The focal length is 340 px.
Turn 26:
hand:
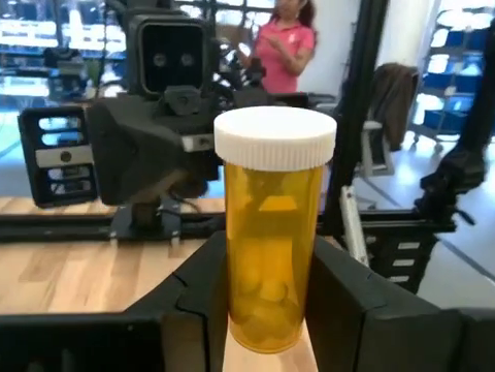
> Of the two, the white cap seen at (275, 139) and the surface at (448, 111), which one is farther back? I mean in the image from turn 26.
The surface at (448, 111).
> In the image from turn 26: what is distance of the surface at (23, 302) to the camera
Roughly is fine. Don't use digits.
Forty-four centimetres.
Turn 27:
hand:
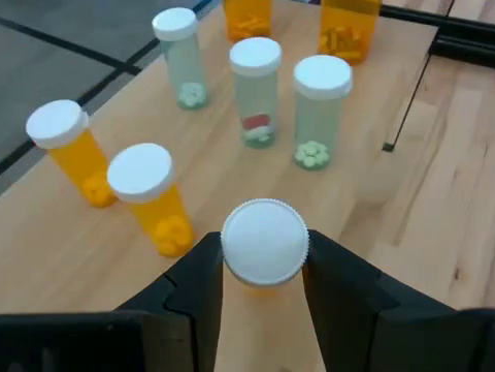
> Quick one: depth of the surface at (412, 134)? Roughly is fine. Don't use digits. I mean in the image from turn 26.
Four hundred sixty-nine centimetres.
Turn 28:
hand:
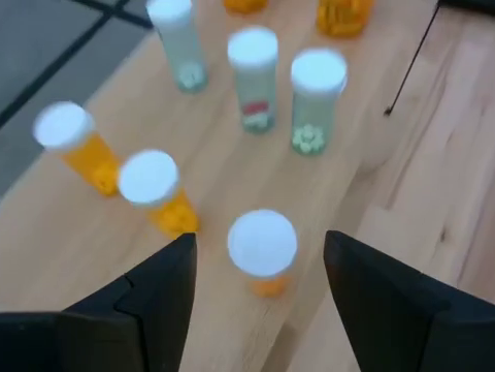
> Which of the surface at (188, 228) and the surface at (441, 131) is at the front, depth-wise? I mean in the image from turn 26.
The surface at (188, 228).
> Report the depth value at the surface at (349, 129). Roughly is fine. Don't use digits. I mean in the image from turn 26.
Sixty centimetres.
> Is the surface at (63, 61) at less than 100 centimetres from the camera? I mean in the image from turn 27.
No.
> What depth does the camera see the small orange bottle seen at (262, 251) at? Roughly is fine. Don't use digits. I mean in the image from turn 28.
Thirteen centimetres.
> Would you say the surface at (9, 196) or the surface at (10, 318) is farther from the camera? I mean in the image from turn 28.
The surface at (9, 196).
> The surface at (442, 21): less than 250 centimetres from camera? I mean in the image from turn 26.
No.
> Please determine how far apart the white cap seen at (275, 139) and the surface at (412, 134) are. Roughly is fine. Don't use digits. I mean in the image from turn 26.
Five hundred nineteen centimetres.
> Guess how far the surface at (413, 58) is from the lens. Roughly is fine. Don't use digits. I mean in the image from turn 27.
Twenty-six centimetres.
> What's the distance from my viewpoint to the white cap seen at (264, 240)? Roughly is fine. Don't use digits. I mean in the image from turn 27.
Ten centimetres.
